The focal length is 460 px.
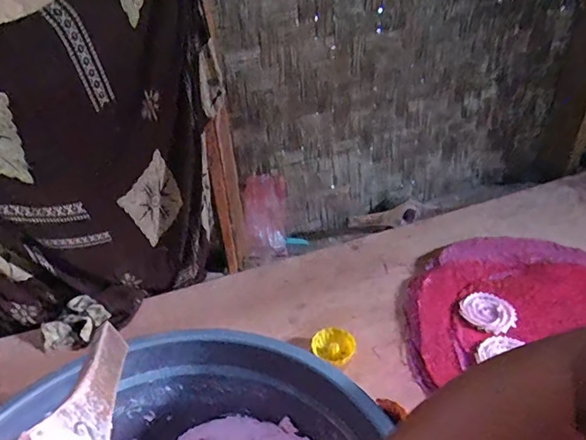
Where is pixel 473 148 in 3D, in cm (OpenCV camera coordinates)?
(43.0, -17.2, 109.4)

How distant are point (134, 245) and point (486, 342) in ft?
1.858

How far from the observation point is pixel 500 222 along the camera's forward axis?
91.8cm

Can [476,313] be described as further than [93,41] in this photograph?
Yes

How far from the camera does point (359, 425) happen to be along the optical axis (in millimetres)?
419

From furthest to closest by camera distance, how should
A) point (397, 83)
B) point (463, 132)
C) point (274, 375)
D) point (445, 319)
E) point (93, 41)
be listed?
point (463, 132) → point (397, 83) → point (445, 319) → point (93, 41) → point (274, 375)

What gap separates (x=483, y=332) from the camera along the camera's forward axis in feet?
2.195

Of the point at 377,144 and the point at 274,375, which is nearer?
the point at 274,375

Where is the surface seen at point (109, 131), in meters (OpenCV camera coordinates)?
(-0.267, -0.128, 0.665)

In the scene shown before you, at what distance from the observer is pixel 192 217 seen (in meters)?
0.769

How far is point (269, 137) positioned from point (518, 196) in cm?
56.1

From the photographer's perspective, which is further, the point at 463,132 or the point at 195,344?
the point at 463,132

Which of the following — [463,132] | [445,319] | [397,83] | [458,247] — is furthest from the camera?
[463,132]

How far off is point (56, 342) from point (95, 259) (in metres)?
0.138

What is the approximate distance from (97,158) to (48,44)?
0.544ft

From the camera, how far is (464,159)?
3.624ft

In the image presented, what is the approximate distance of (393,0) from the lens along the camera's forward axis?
83.1 cm

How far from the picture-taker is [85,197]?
2.291 feet

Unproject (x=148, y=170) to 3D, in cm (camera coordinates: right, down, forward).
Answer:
(-22.5, -7.8, 71.2)

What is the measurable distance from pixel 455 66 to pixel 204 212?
22.99 inches

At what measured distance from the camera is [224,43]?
0.787 meters

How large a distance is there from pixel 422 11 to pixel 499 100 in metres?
0.303

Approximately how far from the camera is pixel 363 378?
2.109ft
